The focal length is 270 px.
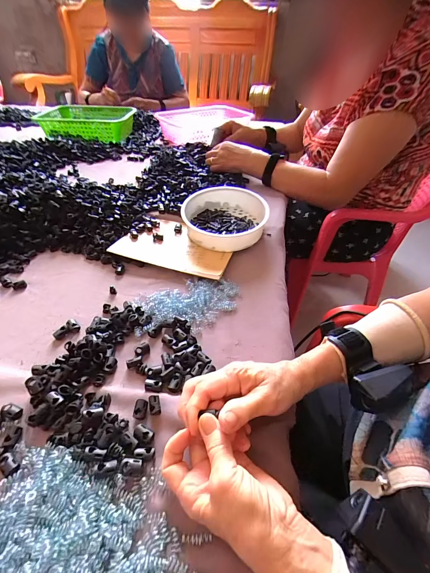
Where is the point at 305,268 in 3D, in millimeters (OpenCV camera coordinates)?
(261, -52, 789)

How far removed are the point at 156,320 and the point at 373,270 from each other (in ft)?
2.462

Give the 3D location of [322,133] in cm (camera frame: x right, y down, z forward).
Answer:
(26.9, -38.1, 68.1)

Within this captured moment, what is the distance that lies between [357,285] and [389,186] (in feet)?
1.969

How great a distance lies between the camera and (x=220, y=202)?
23.22 inches

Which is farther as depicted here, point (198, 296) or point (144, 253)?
point (144, 253)

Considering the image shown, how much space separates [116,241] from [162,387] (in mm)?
305

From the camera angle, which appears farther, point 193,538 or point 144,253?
point 144,253

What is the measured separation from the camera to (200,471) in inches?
9.28

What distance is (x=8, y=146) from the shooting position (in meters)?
0.717

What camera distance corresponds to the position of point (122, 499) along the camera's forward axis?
24.1 centimetres

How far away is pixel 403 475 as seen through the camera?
22.3cm

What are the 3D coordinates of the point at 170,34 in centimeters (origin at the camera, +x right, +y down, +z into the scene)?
(-35.0, -199.9, 216.3)

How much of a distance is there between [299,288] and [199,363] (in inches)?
22.12

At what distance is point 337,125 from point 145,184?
46.9 centimetres

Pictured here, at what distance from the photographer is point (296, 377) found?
27.2 centimetres

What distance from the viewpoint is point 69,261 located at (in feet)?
1.627

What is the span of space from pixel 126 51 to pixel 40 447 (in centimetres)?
155.3

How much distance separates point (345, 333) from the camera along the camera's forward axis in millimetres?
311

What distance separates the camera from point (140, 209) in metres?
0.572

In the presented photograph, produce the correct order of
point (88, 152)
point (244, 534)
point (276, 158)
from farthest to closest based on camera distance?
point (88, 152) → point (276, 158) → point (244, 534)

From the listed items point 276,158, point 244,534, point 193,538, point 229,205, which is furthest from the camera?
point 276,158

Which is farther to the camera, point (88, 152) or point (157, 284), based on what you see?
point (88, 152)
